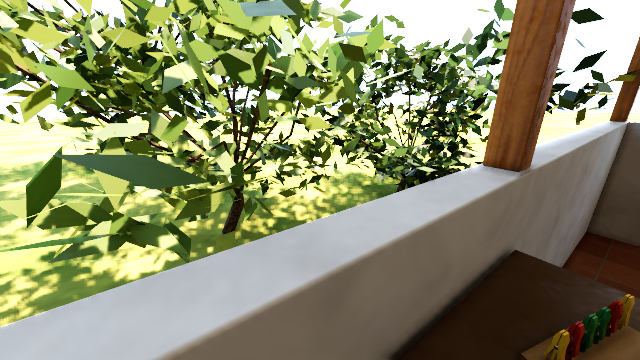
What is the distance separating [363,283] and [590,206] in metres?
2.558

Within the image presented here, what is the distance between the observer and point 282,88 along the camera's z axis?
4.046 feet

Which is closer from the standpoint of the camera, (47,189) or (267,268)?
(267,268)

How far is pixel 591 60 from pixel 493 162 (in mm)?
2499

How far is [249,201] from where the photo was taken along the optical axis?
94.3cm

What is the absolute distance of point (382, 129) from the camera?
2242 mm

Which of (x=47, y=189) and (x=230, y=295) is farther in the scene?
(x=47, y=189)

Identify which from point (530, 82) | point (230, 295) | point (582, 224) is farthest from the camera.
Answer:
point (582, 224)

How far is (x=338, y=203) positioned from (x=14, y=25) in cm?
284.2

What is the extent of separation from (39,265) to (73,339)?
2916mm

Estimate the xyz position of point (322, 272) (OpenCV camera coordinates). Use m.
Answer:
(0.003, 0.105, 0.271)

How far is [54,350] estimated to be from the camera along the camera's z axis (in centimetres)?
18.8

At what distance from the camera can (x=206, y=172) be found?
2.500 feet

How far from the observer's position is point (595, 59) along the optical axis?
2.027 metres

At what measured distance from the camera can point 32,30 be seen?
107.9 centimetres

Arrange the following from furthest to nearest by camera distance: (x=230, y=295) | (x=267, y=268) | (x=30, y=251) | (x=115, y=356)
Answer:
(x=30, y=251) > (x=267, y=268) > (x=230, y=295) > (x=115, y=356)

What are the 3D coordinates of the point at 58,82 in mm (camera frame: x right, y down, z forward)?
(-916, -342, 835)

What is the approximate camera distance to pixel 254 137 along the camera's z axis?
9.210 metres

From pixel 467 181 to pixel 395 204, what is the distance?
0.246 meters

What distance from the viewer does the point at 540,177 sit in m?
0.714

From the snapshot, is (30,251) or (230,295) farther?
(30,251)

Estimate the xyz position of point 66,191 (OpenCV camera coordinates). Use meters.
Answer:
(-3.979, 0.181, 3.741)

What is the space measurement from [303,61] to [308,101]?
8.65 inches
